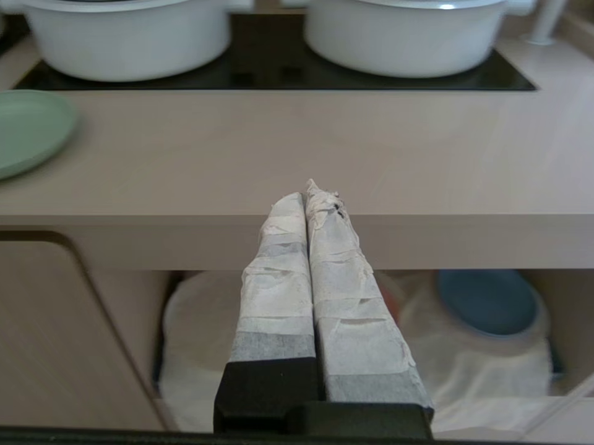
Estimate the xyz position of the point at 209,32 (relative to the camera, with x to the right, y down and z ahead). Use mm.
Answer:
(-135, -291, 603)

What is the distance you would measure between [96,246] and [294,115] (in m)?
0.299

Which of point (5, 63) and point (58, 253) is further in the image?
point (5, 63)

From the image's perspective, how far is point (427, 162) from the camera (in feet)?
1.567

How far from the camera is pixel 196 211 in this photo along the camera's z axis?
40.0 cm

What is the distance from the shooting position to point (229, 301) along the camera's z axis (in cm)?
81.7

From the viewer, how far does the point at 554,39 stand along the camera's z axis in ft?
2.489

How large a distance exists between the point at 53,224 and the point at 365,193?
325 mm

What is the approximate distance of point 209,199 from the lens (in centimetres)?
41.4

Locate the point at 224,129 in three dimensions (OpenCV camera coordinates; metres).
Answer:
(-0.093, -0.120, 0.509)

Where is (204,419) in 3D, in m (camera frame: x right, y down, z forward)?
(-0.179, 0.381, 0.757)

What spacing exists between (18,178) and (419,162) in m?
0.456

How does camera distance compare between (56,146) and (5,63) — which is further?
(5,63)

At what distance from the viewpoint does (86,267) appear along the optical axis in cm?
44.4

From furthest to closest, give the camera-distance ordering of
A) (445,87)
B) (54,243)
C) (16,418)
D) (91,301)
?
(16,418) > (445,87) > (91,301) > (54,243)

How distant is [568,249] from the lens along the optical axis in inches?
18.33

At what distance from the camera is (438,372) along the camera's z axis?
0.755 meters

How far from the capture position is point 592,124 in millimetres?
555

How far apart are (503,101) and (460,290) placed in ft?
1.322

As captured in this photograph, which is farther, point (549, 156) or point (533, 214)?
point (549, 156)

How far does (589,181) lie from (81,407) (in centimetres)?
85.1

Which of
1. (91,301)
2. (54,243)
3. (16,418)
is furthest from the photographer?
(16,418)

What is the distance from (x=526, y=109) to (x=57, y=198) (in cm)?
61.1
